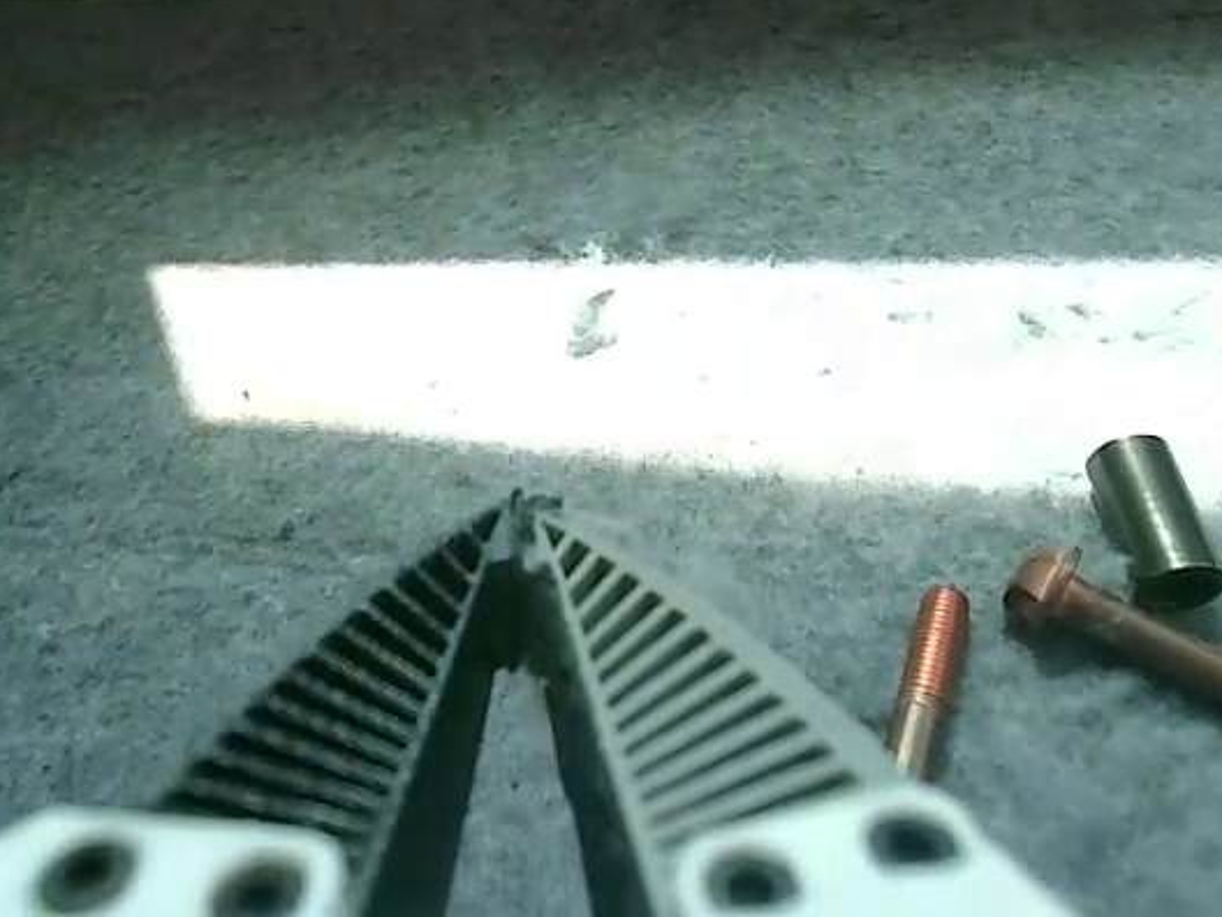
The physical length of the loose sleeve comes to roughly 3.8 cm.
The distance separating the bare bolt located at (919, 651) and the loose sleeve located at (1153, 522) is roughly 5.6 cm.
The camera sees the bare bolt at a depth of 21.3 cm.
